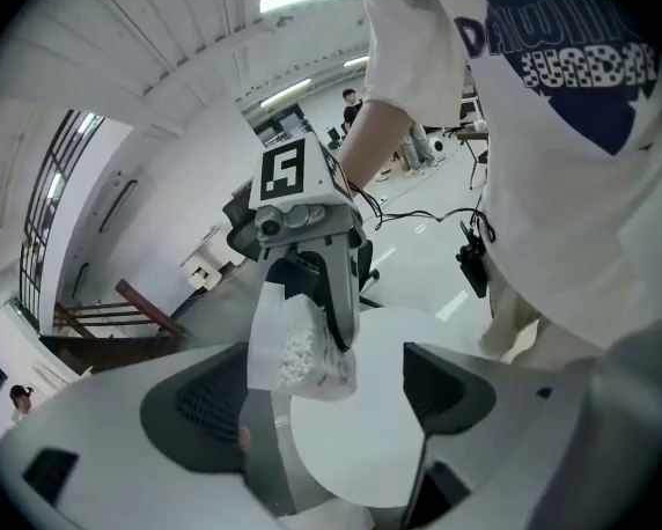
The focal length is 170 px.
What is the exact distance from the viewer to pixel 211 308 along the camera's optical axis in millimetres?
2308

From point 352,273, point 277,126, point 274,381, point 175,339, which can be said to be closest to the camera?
point 274,381

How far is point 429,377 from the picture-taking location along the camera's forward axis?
0.184ft

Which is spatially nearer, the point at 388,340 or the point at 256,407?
the point at 388,340

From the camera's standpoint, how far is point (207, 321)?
207.7 cm

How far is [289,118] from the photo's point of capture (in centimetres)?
399.8

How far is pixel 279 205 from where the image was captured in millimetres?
144

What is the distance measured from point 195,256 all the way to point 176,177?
1436 millimetres

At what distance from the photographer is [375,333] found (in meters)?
0.455

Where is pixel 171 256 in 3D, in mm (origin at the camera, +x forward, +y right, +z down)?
(2605, -2987, -146)

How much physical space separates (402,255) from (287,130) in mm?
4882

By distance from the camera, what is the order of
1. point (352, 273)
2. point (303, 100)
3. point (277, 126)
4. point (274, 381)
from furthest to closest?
point (277, 126) → point (303, 100) → point (352, 273) → point (274, 381)

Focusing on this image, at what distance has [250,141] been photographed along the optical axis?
2.564 m

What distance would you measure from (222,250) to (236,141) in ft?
6.493

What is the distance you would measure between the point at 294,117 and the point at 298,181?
576.0cm

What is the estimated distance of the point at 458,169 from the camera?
2258 mm

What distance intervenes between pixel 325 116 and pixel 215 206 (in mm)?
3784

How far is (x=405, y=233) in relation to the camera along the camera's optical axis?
1.825 metres

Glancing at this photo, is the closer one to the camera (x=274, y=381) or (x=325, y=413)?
(x=274, y=381)

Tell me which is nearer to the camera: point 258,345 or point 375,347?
point 258,345

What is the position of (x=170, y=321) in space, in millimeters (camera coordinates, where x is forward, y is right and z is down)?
(2130, -2539, 914)

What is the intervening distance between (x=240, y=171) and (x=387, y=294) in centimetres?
308.9

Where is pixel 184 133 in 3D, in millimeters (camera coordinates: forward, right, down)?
(2000, -2502, -2240)
